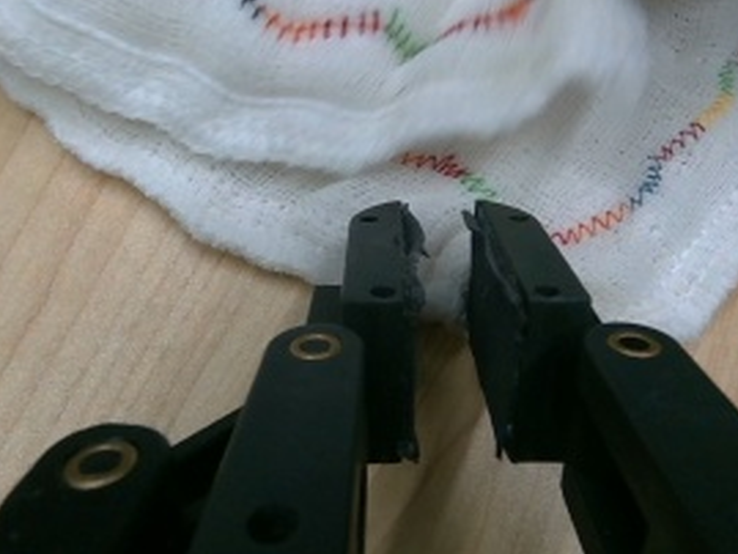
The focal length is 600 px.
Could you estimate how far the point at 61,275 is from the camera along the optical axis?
112 millimetres

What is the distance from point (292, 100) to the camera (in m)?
0.105

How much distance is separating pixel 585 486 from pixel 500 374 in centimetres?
1.7

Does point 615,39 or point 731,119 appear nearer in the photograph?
point 615,39

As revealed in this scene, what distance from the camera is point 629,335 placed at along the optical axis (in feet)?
0.214

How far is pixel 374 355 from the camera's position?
7.2 cm

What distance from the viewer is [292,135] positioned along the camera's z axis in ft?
0.340

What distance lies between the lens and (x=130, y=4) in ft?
0.342

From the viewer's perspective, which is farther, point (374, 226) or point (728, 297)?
point (728, 297)

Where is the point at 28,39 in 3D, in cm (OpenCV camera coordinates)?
(-5.9, -4.1, 10.5)

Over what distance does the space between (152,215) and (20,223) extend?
0.025 m

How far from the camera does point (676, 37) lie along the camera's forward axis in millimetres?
125

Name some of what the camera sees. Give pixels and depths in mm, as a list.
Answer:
- white cloth (366, 94): 106 mm

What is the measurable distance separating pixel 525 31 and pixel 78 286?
92mm

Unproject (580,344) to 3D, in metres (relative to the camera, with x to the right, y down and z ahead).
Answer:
(0.024, 0.008, 0.066)

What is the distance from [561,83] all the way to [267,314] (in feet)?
0.213

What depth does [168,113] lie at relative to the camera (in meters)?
0.106

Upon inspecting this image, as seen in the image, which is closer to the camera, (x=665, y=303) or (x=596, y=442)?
(x=596, y=442)
